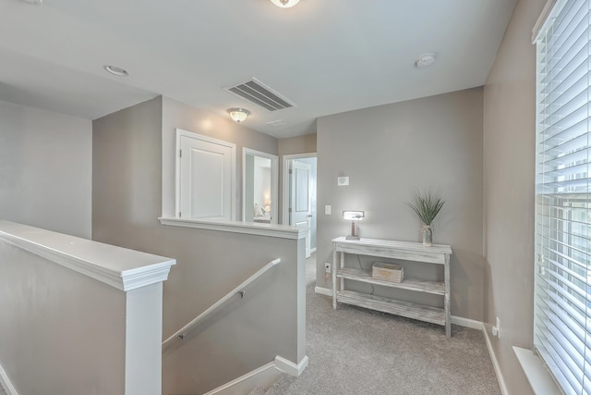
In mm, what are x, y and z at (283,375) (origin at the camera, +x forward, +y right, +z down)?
(1828, -88, 1352)

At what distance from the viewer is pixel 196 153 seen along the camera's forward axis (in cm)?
312

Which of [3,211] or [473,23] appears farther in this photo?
[3,211]

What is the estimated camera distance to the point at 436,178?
8.76 feet

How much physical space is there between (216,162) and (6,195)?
2.59m

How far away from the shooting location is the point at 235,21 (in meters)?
1.57

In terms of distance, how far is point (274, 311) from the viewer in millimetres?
1924

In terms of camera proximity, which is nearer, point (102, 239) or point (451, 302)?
point (451, 302)

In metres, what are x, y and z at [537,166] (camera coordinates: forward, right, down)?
(1.15, 1.16, -0.15)

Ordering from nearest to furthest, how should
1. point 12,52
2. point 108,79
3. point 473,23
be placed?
point 473,23
point 12,52
point 108,79

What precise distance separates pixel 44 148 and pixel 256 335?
151 inches

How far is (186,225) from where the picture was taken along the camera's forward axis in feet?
8.50

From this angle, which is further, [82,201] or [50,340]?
[82,201]

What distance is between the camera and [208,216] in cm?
331

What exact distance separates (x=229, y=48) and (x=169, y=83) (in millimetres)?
1004

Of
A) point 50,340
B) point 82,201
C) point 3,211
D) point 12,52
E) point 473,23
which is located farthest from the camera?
point 82,201

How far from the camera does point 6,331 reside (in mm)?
1817

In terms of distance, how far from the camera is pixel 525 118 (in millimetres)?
1285

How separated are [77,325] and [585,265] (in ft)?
6.73

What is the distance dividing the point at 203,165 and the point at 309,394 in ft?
8.97

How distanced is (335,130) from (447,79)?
4.45 ft

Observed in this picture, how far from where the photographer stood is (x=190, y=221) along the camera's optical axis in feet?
8.30

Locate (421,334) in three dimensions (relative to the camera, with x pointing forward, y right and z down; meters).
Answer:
(2.36, 1.24, 1.35)
